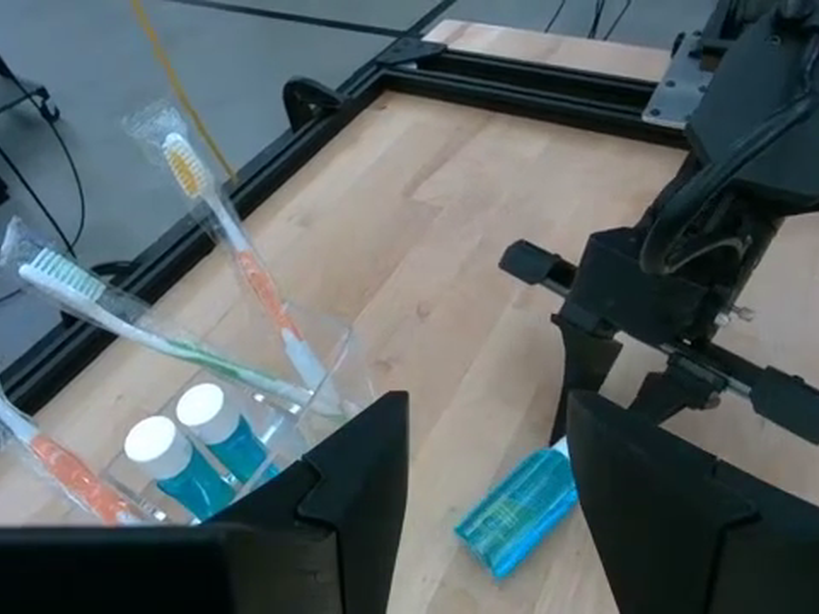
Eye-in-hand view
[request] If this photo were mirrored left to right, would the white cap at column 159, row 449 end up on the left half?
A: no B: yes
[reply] A: no
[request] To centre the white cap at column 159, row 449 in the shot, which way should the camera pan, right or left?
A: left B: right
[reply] A: left
